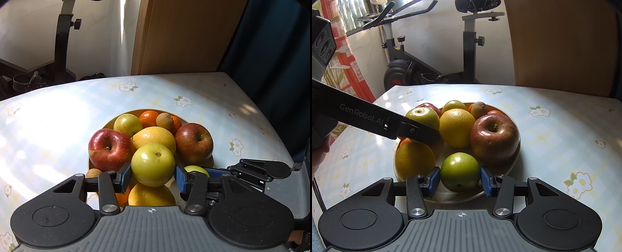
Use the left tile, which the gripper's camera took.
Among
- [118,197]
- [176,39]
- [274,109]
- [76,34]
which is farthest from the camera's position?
[76,34]

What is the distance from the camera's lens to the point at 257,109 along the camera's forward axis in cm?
40.7

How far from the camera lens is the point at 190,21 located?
30.0 centimetres

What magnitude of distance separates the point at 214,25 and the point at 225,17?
5.4 centimetres

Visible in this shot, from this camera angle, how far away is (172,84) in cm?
37.7

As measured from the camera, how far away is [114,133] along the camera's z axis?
188mm

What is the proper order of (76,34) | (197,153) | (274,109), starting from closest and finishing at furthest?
(197,153), (274,109), (76,34)

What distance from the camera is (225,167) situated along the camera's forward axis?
0.26m

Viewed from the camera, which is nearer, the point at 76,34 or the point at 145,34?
the point at 145,34

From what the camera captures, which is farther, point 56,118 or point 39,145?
point 56,118

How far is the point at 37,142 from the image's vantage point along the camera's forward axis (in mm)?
214

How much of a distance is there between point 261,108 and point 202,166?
16.77 inches

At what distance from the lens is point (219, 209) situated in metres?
0.06

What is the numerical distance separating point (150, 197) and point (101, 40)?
968 mm

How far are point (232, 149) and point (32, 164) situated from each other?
402mm

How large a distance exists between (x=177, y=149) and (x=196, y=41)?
346mm

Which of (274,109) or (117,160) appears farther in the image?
(274,109)

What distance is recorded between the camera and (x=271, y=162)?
16.3 cm

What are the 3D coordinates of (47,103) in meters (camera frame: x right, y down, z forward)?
(-0.247, -0.065, 0.270)

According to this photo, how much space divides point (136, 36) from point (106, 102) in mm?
220

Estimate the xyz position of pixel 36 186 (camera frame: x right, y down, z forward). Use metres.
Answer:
(-0.193, 0.092, 0.171)

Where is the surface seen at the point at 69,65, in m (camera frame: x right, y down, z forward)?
(-0.570, -0.453, 0.805)

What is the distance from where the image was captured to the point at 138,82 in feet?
1.17
